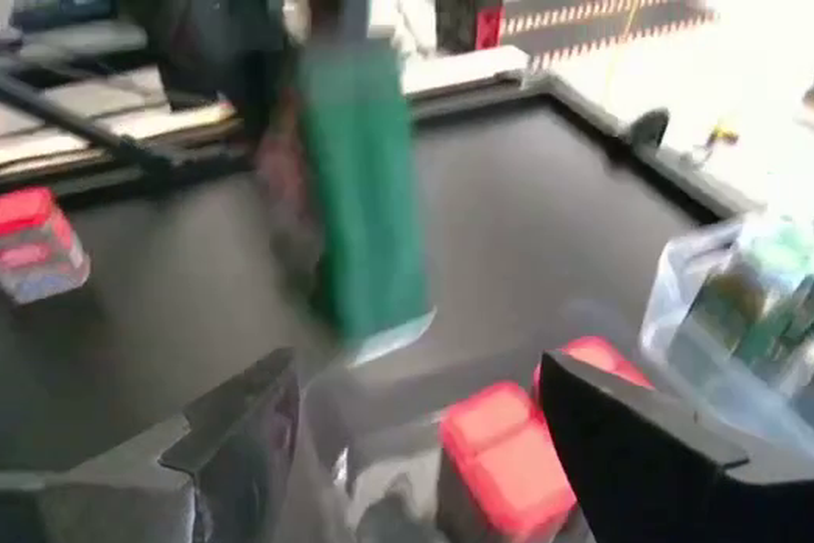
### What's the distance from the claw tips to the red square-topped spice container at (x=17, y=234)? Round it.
0.45 meters

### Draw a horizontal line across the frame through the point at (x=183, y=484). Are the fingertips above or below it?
above

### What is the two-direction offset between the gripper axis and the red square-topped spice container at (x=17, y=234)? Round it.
left 0.31 meters and down 0.05 meters

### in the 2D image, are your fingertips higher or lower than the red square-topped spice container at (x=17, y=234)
lower

